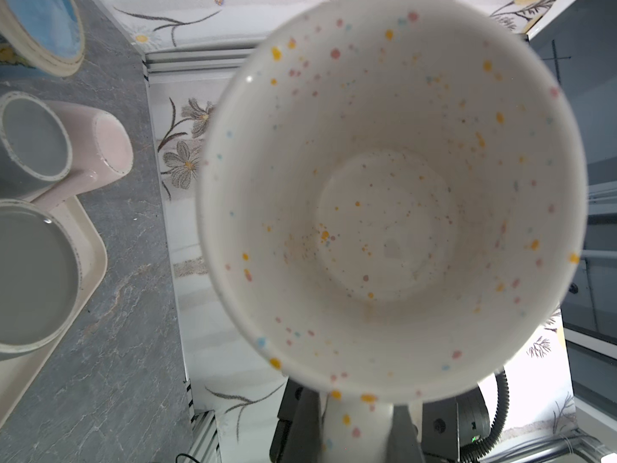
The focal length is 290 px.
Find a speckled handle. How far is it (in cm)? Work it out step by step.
Position in the image: (357, 426)
Endpoints: (322, 439), (387, 447)
Apparent span = √((387 - 322)² + (447 - 439)²) = 65 px
True span ≈ 1.5 cm
Distance = focal length × true span / apparent span = 290 × 1.5 / 65 = 6.7 cm
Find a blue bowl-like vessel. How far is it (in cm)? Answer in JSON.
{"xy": [42, 13], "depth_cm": 18.8}
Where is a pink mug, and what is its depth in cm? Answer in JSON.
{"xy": [109, 152], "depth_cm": 25.6}
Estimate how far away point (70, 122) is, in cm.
22.5
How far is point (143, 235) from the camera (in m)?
0.488
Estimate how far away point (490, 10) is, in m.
0.631
